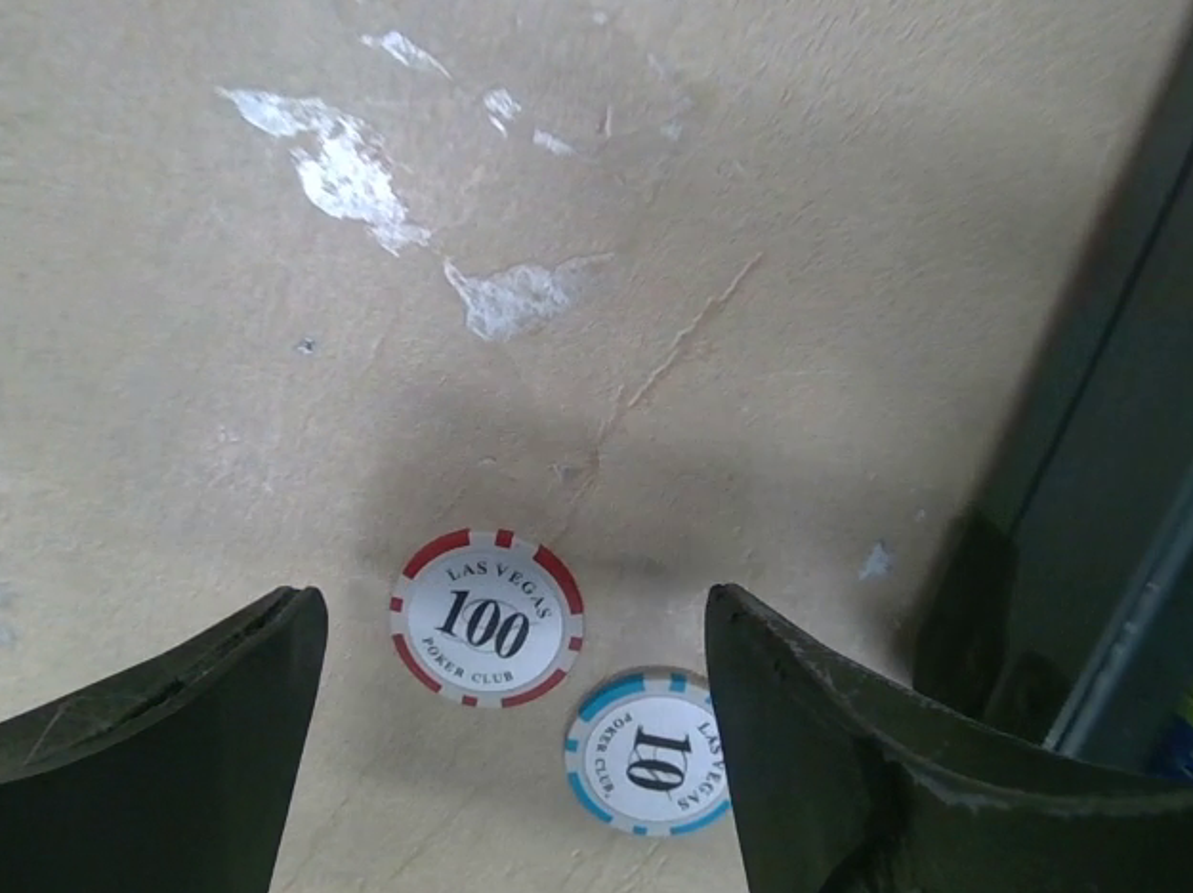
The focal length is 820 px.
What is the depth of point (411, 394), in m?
0.157
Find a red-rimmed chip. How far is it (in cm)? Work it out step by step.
Position in the image: (489, 596)
Edges: (390, 618), (583, 618)
Size in the image = 583 - 390 = 193 px
Actual size ≈ 4.0 cm
Distance = focal length * actual size / size in the image = 820 * 4.0 / 193 = 17.0 cm
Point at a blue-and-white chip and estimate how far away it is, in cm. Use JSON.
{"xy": [646, 773], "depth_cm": 17.7}
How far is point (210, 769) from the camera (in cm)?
9.8
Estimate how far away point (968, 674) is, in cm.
13.7
